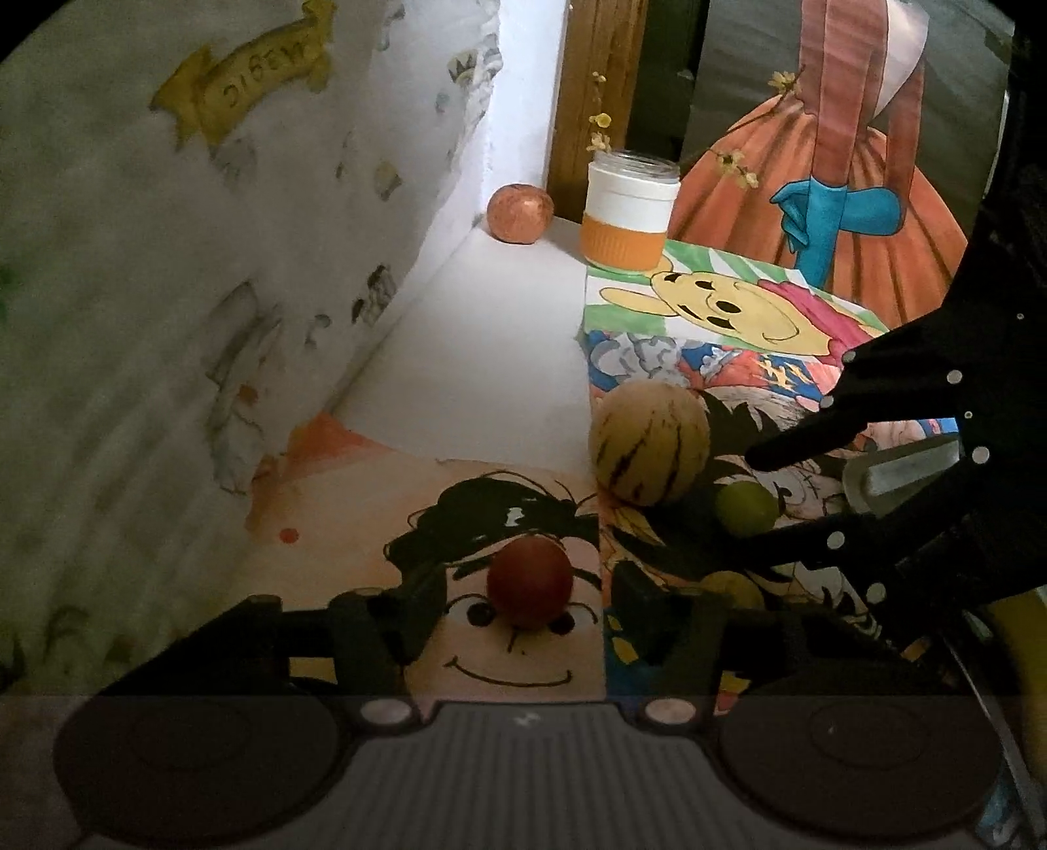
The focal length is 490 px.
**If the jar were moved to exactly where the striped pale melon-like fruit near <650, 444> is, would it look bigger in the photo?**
yes

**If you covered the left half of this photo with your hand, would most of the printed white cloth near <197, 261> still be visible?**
no

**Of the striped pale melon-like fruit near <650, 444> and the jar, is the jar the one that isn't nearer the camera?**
yes

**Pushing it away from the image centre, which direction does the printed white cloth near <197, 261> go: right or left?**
left

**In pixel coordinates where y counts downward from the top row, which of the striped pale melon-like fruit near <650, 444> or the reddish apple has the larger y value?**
the striped pale melon-like fruit

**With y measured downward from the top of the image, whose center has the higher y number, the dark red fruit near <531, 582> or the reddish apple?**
the dark red fruit

